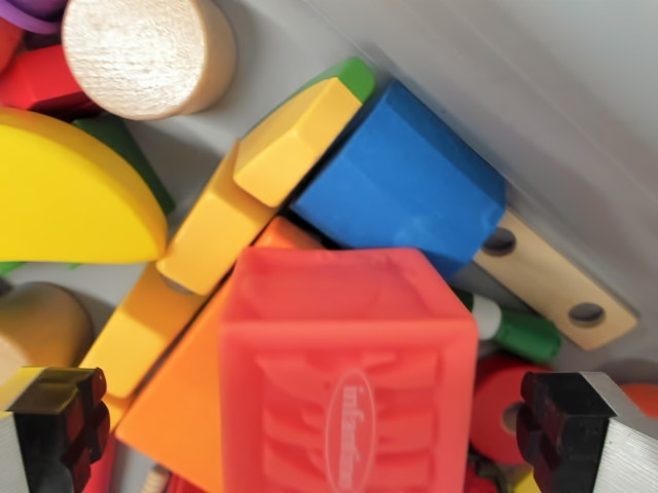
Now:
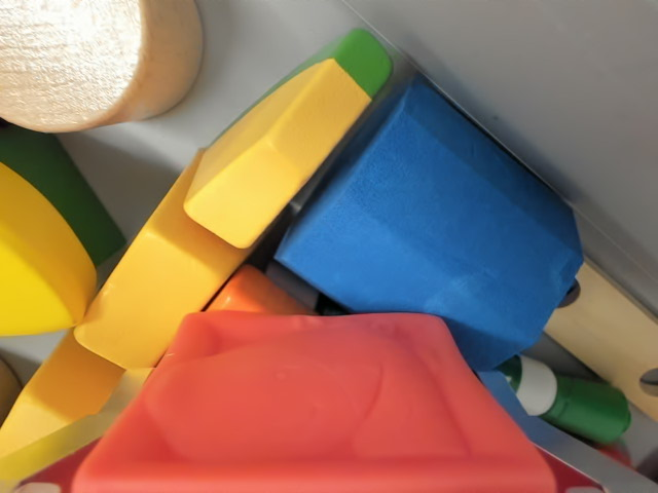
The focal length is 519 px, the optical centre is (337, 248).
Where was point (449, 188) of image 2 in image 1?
[412, 159]
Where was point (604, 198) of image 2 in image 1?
[520, 167]
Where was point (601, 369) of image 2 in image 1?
[537, 305]
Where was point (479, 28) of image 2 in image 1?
[426, 54]
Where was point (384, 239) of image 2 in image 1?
[367, 193]
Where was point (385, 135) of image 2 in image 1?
[368, 122]
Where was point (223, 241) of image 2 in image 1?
[260, 202]
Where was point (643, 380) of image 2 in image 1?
[571, 315]
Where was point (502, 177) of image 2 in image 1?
[449, 152]
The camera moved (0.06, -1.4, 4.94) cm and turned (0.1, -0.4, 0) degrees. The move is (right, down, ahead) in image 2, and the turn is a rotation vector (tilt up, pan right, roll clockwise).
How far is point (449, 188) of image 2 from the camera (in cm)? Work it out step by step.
Same point in image 1: (412, 159)
Lens distortion: small
Without the rotation = (412, 159) rotated by (-0.1, 0.4, 0) degrees = (416, 160)
Disparity in x = 416 - 449 = -33 px
Pixels from centre = 416 - 337 = 79 px
Depth = (focal length · move right - pixels from centre · move ahead) / disparity = (519 · 0.06 - 79 · 4.94) / (-33) = (31.14 - 390.26) / (-33) = -359.12 / (-33) = 10.9 cm
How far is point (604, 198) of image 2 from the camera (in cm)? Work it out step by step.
Same point in image 1: (520, 167)
Lens distortion: small
Without the rotation = (520, 167) rotated by (-0.1, 0.4, 0) degrees = (524, 168)
Disparity in x = 524 - 604 = -80 px
Pixels from centre = 524 - 337 = 187 px
Depth = (focal length · move right - pixels from centre · move ahead) / disparity = (519 · 0.06 - 187 · 4.94) / (-80) = (31.14 - 923.78) / (-80) = -892.64 / (-80) = 11.2 cm
